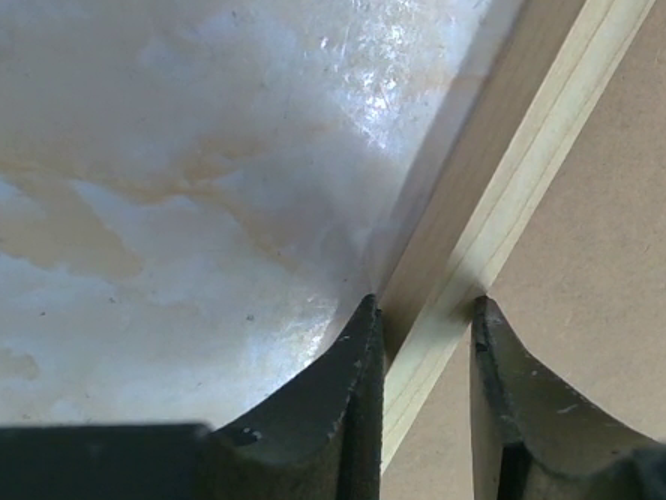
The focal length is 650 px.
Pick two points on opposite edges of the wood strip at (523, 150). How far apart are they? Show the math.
Actual size ~ 2.1 cm
Opposite edges: (468, 119), (555, 169)
Apparent size = sqrt((555 - 468)**2 + (169 - 119)**2) = 100 px
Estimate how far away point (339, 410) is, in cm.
8.3
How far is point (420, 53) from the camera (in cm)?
12.1
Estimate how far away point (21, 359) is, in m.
0.122
